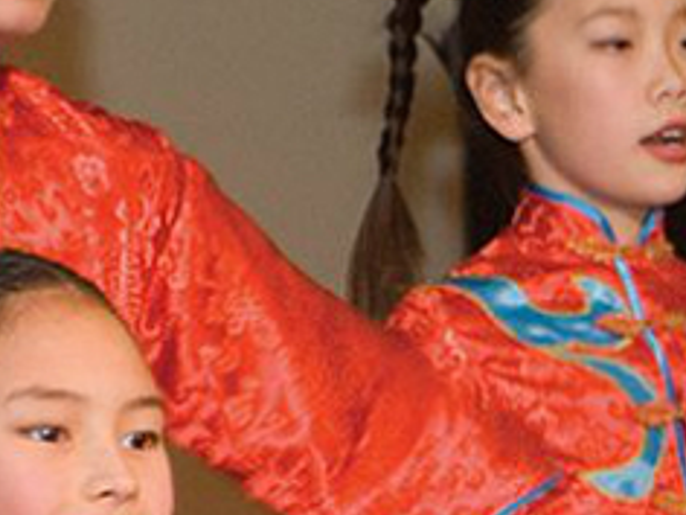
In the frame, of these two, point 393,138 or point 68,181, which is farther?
point 393,138

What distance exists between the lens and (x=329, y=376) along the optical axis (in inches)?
229

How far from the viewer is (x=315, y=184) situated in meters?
9.10

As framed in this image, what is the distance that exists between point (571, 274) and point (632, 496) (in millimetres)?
364

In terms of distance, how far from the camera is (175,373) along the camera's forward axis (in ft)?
18.9

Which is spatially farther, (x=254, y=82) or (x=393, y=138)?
(x=254, y=82)

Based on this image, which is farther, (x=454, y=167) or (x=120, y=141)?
(x=454, y=167)

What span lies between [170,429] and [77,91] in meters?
2.89

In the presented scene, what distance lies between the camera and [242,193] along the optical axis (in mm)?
8957

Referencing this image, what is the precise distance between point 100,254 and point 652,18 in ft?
4.16

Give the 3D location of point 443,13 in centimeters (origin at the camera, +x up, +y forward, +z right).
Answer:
(34, 894, 14)

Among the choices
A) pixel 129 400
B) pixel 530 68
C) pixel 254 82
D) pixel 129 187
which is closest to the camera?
pixel 129 400

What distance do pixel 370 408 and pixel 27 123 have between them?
1.32 ft

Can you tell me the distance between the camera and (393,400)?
5.88 meters

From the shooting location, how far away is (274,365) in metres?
5.80

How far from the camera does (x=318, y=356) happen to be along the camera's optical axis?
583cm

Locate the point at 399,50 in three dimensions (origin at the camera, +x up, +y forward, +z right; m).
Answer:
(0.23, 7.20, 0.06)

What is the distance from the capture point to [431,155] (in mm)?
9402

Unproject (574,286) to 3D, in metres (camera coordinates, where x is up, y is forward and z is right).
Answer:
(-0.03, 6.78, 0.24)

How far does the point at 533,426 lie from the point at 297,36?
103 inches

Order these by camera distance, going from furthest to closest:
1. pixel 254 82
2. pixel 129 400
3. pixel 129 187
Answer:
pixel 254 82, pixel 129 187, pixel 129 400

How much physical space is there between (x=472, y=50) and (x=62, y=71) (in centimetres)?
163

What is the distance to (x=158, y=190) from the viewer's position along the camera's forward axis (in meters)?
5.82
